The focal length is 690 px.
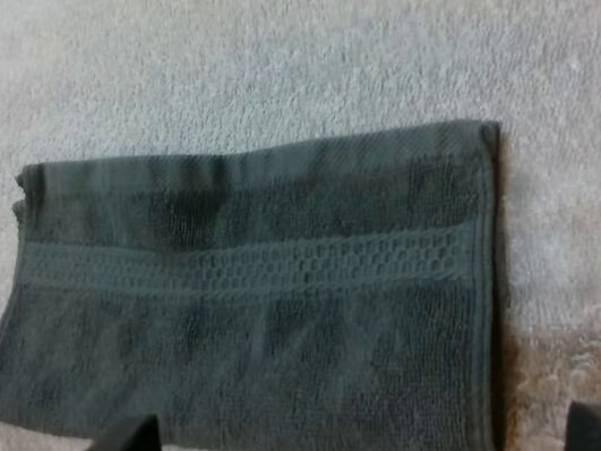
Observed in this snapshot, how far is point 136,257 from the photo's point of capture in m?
0.392

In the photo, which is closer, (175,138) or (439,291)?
(439,291)

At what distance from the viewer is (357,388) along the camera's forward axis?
29.6cm

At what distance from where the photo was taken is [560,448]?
0.256m

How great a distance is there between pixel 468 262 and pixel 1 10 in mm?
397

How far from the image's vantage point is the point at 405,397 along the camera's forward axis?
282 mm

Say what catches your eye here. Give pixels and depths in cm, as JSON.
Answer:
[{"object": "towel", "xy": [262, 296], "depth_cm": 33.7}]

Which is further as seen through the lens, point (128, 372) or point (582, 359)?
point (128, 372)

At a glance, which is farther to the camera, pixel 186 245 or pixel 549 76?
pixel 186 245

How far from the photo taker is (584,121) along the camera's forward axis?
10.67 inches

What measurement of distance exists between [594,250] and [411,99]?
0.348 feet

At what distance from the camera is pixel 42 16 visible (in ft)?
1.568

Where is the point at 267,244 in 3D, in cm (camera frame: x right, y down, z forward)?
(-1.6, 0.9, 34.2)

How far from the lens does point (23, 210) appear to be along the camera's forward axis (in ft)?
1.499

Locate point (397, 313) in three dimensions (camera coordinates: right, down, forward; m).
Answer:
(0.041, 0.037, 0.292)

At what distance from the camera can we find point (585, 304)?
259 mm

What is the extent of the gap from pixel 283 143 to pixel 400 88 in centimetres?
6.7

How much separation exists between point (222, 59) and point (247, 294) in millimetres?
132
